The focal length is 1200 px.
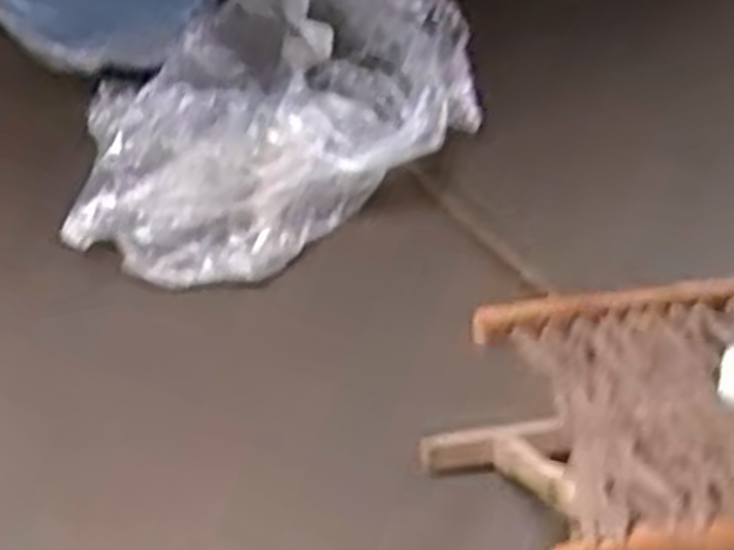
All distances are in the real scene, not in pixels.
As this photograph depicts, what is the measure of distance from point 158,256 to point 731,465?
627 mm

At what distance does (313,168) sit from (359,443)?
0.321m

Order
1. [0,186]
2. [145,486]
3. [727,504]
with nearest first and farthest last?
1. [727,504]
2. [145,486]
3. [0,186]

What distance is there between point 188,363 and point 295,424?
13.5cm

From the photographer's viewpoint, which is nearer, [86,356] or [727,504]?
[727,504]

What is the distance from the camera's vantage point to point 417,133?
4.590 feet

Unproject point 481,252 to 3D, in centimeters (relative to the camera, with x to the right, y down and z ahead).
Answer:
(12.2, -2.4, 135.8)

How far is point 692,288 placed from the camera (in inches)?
41.04

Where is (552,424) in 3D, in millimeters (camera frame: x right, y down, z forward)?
(177, 145, 1214)

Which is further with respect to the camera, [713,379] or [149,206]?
[149,206]

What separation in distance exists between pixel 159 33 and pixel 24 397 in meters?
0.452

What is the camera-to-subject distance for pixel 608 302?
3.416ft

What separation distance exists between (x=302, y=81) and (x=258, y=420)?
0.401 metres

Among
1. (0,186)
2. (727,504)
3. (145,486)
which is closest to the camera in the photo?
(727,504)

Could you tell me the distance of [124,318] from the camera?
1287 millimetres

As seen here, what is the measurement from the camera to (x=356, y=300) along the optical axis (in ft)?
4.301

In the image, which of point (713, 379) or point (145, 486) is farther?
point (145, 486)

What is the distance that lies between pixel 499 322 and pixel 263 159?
0.421 meters

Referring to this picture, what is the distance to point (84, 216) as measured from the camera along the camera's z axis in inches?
49.80

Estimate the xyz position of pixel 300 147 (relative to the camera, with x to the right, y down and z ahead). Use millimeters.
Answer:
(-75, -143, 1355)

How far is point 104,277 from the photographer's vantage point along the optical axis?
1.296m

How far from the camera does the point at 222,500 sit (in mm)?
1207

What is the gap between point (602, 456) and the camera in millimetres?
953
